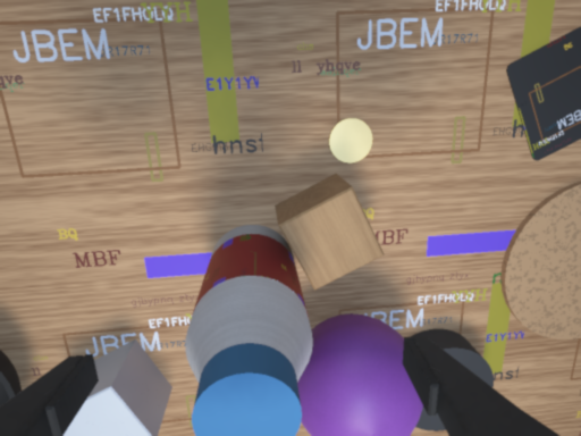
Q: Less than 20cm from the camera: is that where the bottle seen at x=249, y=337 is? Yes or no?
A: yes
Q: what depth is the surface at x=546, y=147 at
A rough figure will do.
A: 20cm
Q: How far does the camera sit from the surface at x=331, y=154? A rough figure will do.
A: 19cm
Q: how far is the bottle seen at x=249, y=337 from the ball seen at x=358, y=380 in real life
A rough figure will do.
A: 7cm
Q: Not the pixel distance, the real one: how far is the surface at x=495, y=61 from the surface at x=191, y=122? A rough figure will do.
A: 15cm
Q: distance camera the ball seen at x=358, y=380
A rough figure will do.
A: 16cm
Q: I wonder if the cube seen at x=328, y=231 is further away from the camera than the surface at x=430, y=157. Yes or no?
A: no
